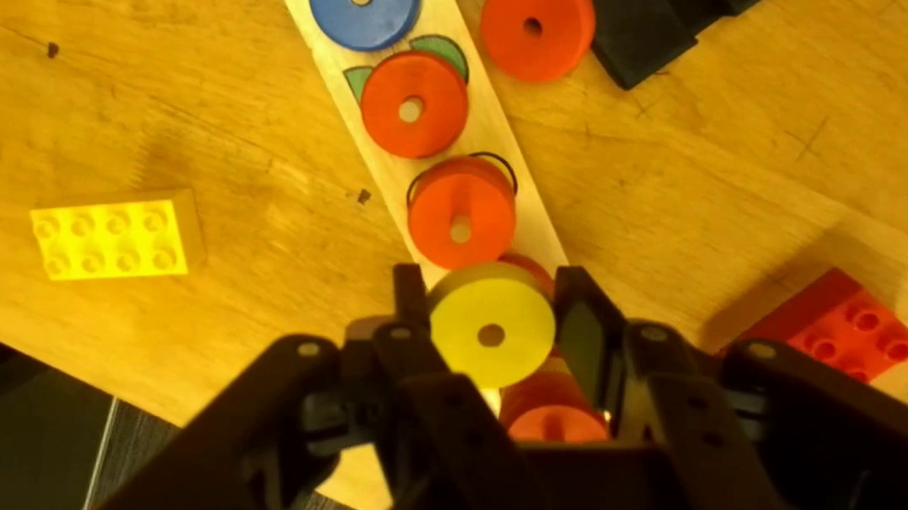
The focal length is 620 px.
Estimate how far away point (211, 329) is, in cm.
28.1
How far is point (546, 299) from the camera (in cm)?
16.2
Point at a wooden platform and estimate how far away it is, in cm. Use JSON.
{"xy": [345, 58], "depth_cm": 22.1}
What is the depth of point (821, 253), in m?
0.225
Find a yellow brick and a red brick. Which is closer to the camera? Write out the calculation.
Yellow brick: pixel (113, 239), depth ≈ 24.8 cm
Red brick: pixel (839, 323), depth ≈ 21.3 cm
Depths: 21.3 < 24.8
Closer: red brick
